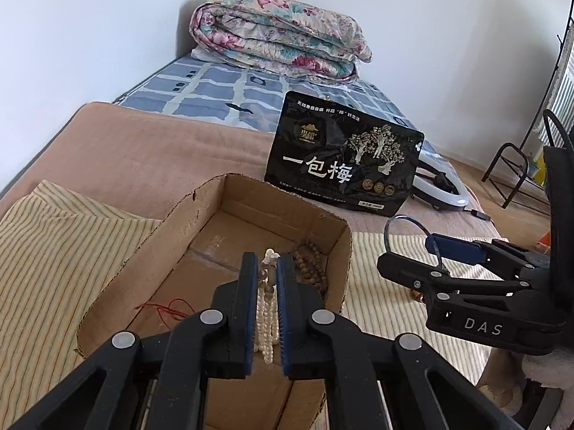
In this image, the depth of the cardboard box at pixel (265, 413) is roughly eighteen centimetres.
The estimated width of the black snack bag is fifteen centimetres.
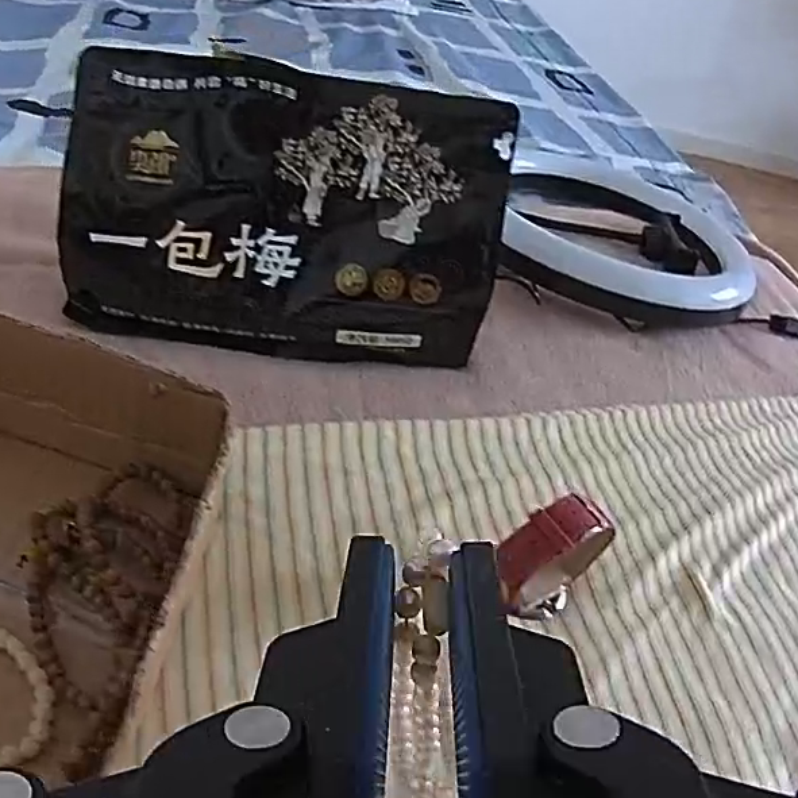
In this image, the depth of the black snack bag is roughly forty-three centimetres.
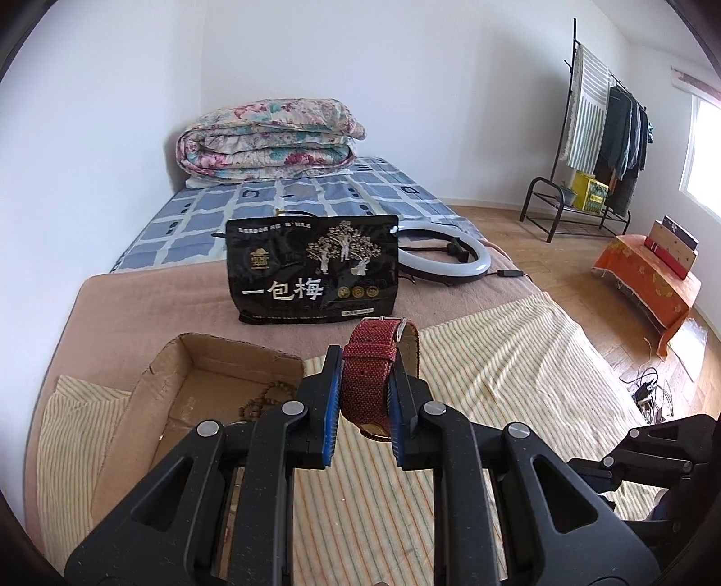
In this image, the depth of the red watch is roughly ten centimetres.
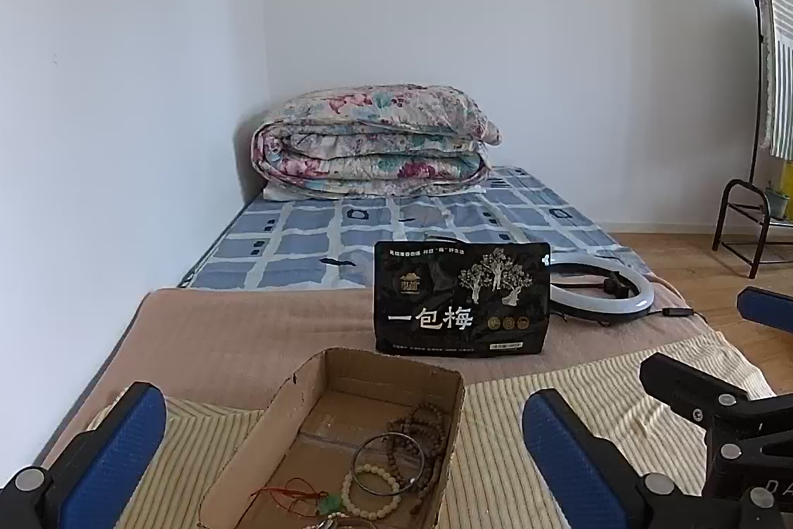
In this image, the depth of the black snack bag is roughly fifty-five centimetres.
